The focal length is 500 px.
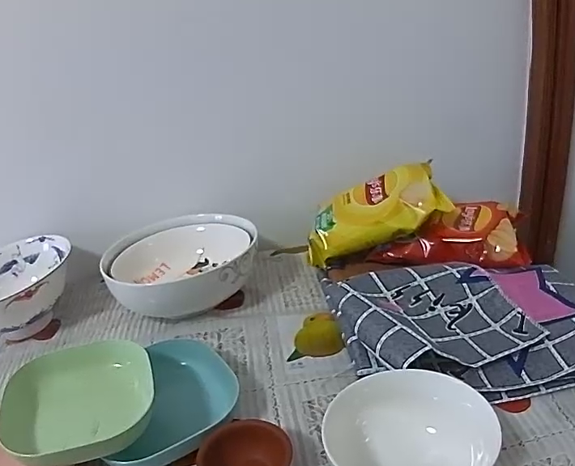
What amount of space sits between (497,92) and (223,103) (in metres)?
0.391

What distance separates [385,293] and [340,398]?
0.182 m

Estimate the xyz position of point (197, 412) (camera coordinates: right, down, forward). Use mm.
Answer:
(-83, 153, 417)

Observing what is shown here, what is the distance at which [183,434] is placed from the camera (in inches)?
15.42

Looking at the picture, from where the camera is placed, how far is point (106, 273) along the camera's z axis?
57.0 cm

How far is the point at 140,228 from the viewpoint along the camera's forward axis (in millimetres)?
694

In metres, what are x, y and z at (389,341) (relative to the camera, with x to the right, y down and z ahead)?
(0.083, 0.088, 0.394)

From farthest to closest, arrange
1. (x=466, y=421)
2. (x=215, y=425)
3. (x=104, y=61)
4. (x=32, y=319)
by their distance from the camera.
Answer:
(x=104, y=61) > (x=32, y=319) > (x=215, y=425) > (x=466, y=421)

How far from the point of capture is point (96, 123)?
63.8 cm

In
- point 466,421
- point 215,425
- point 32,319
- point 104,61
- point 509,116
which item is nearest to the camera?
point 466,421

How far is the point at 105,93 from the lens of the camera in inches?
24.66

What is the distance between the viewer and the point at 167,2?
1.950 feet

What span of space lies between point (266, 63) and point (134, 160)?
214 mm

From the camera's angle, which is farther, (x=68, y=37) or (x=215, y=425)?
(x=68, y=37)

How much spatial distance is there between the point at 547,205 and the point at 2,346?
2.636 ft

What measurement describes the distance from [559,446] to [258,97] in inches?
21.41

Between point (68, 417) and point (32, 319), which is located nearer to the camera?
point (68, 417)

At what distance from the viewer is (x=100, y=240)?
2.268 ft

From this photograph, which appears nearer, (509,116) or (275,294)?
(275,294)

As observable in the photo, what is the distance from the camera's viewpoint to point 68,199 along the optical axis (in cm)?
66.4

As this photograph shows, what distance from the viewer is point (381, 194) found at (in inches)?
23.84

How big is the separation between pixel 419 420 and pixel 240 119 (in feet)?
1.520

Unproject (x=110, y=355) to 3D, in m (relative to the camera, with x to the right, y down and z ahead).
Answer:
(-0.166, 0.104, 0.433)
